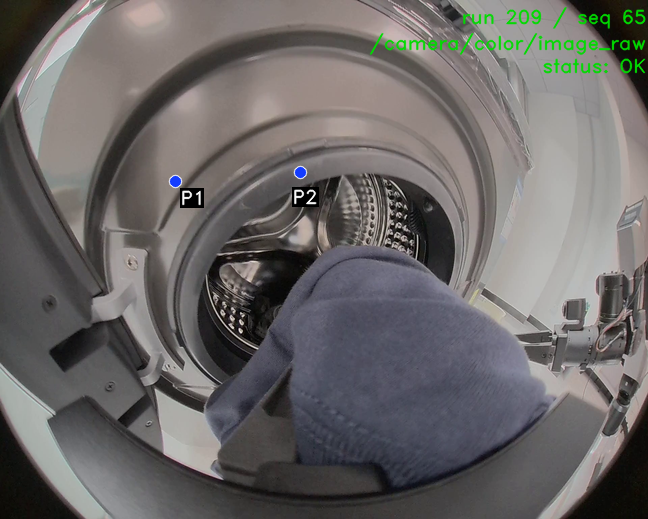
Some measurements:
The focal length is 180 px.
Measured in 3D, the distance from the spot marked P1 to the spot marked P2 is 70 mm.
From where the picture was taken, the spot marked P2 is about 90 mm away.
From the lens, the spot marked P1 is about 73 mm away.
